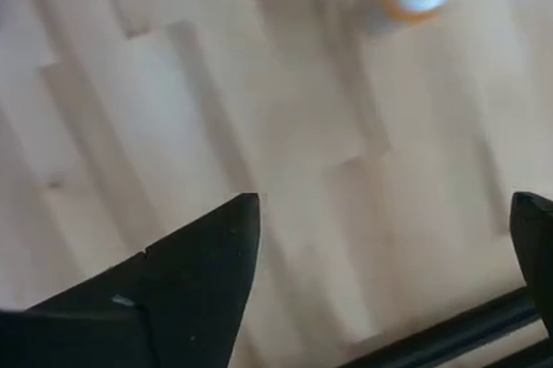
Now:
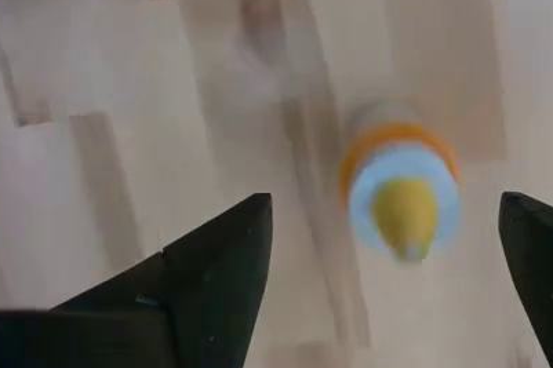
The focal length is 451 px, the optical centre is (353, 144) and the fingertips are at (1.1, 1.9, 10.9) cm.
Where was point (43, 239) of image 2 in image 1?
[156, 124]
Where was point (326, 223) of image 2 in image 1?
[349, 67]
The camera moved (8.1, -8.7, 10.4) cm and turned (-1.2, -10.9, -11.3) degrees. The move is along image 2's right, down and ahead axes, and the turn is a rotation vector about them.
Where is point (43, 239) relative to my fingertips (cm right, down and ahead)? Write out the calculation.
Match in image 1: (156, 124)
Lens distortion: small
With the camera's turn undone = (156, 124) rotated by (1.2, 10.9, 11.3) degrees = (259, 88)
Disparity in x = 259 - 43 = 216 px
Pixels from centre = 259 - 353 = -94 px
Depth = (focal length * move right - pixels from centre * move ahead) / disparity = (451 * 8.1 - (-94) * 10.4) / 216 = (3653.1 - (-977.6)) / 216 = 4630.7 / 216 = 21.4 cm
Right of the camera ≈ -14.9 cm
Down from the camera ≈ 4.6 cm
From the fingertips = (right, down, depth) - fingertips = (-14.9, 4.6, 21.4) - (1.1, 1.9, 10.9) = (-16.0, 2.7, 10.5) cm
Between the fingers? no
